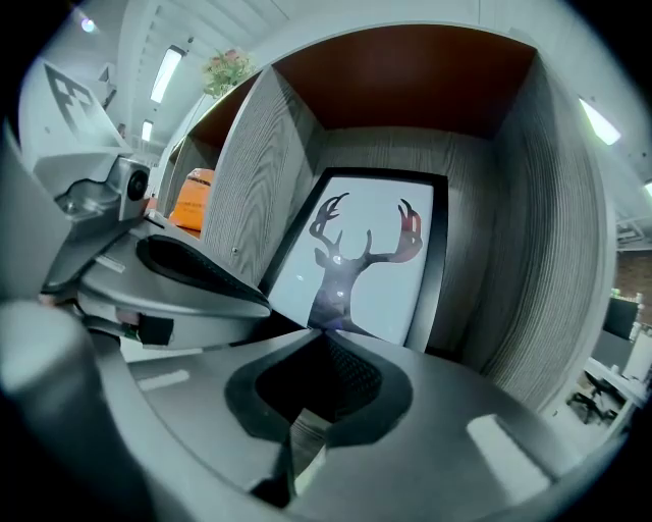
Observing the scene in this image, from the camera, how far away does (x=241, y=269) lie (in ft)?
0.508

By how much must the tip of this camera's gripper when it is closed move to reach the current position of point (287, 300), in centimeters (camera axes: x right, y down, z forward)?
(-2.7, -1.2, 2.7)

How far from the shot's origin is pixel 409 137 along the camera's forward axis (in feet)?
0.510

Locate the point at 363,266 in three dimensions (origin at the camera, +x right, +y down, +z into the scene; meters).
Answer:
(0.031, 0.009, 0.125)

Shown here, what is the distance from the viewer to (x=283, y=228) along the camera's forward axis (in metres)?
0.197

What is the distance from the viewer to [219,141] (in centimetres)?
26.5

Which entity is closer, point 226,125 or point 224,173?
point 224,173

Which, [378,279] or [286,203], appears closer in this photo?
[378,279]

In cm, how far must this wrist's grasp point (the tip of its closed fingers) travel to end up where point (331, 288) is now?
3.4

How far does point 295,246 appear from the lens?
0.157 metres

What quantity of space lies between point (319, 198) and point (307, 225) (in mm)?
40

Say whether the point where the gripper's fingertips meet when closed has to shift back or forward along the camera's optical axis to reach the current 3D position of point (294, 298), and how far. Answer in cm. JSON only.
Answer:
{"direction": "forward", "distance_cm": 2.6}

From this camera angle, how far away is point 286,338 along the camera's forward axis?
0.092m

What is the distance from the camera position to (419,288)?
0.103 metres

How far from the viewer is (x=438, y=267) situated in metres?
0.103

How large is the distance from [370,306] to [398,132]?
0.717 ft

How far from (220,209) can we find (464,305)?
0.855ft

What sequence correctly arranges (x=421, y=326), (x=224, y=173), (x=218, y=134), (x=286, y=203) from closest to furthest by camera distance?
1. (x=421, y=326)
2. (x=224, y=173)
3. (x=286, y=203)
4. (x=218, y=134)

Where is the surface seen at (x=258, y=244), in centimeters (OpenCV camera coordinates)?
(-7.7, -1.3, 16.7)

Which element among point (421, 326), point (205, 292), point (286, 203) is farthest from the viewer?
point (286, 203)

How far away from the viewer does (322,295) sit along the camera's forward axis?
126 millimetres

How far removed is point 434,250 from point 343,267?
3.02 inches

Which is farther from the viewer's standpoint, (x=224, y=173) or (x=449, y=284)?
(x=449, y=284)

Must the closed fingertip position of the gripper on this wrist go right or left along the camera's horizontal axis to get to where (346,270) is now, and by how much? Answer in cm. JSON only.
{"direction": "right", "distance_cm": 2.5}

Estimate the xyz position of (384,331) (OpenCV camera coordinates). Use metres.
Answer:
(0.042, 0.054, 0.099)

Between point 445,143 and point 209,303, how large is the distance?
0.883 feet

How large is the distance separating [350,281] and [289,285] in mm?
57
